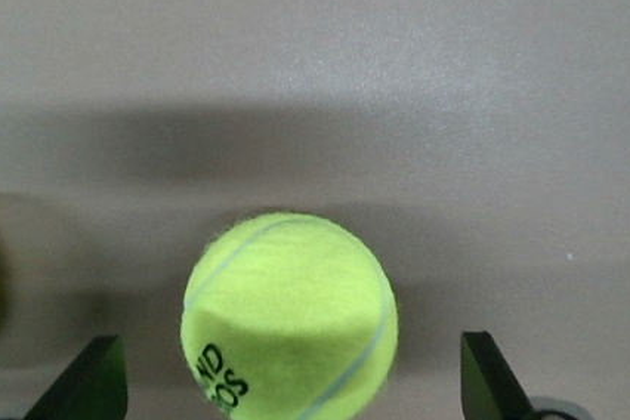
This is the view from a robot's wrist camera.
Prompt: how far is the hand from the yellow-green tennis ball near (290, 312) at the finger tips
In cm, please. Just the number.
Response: 1.1

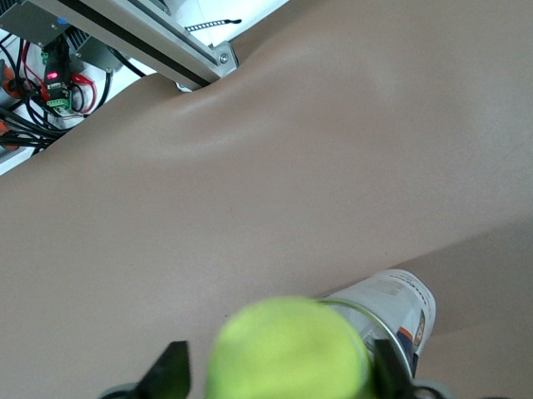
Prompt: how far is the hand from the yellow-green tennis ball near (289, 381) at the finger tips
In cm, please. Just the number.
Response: 3.7

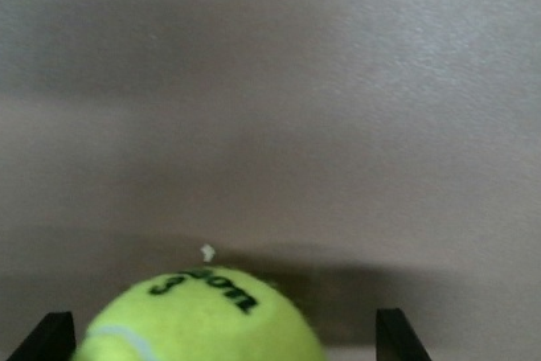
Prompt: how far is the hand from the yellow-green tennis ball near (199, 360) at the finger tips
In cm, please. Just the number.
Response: 5.4

